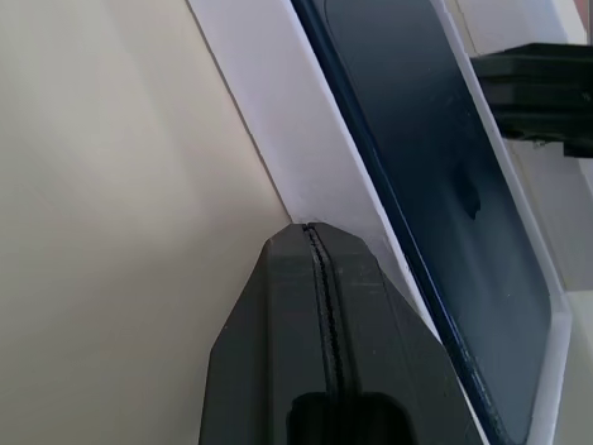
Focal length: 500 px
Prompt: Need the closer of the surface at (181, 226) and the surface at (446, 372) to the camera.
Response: I'd say the surface at (446, 372).

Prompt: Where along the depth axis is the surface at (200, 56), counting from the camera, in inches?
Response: 3.9 in from the camera.

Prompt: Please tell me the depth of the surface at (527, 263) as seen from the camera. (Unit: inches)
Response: Its depth is about 6.6 in.

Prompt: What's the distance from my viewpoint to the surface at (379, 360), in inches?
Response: 2.5 in.

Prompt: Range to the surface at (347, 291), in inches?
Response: Roughly 2.8 in from the viewpoint.

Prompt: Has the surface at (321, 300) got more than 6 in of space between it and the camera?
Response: Nope.

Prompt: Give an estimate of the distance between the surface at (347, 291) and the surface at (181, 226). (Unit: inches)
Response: My estimate is 1.4 in.

